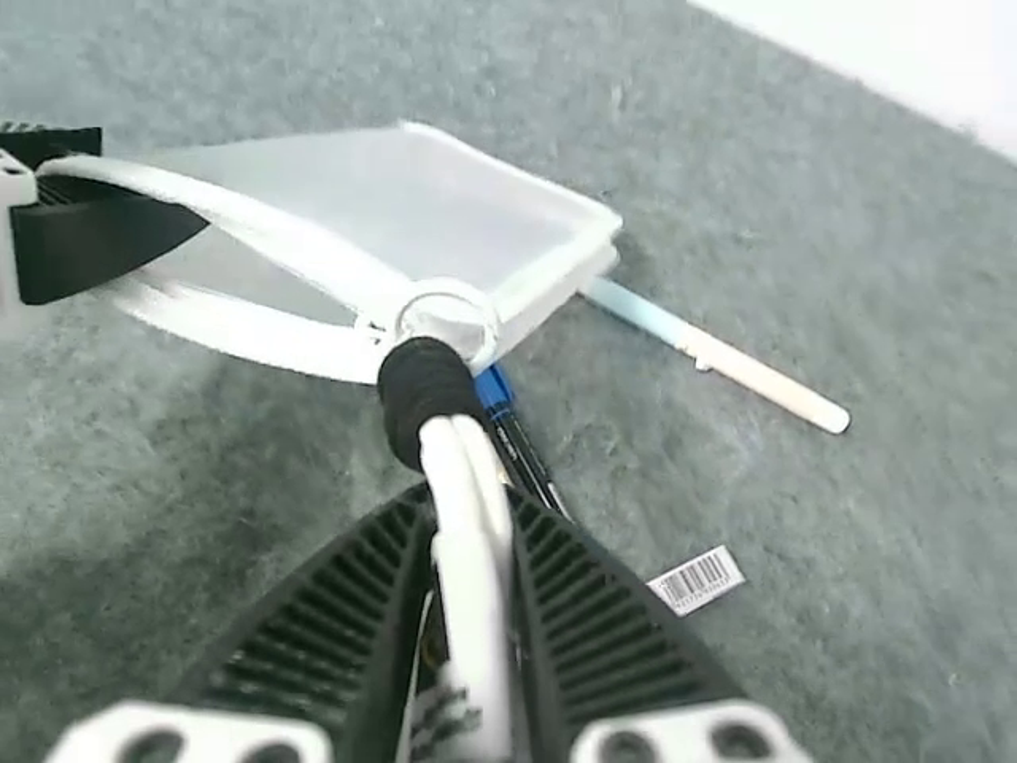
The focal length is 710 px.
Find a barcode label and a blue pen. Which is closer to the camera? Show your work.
Barcode label: pixel (698, 580), depth: about 26.6 cm
Blue pen: pixel (506, 417), depth: about 29.8 cm
Depths: 26.6 < 29.8
Answer: barcode label
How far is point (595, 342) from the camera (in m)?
0.327
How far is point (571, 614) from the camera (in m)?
0.100
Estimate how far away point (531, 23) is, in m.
0.437
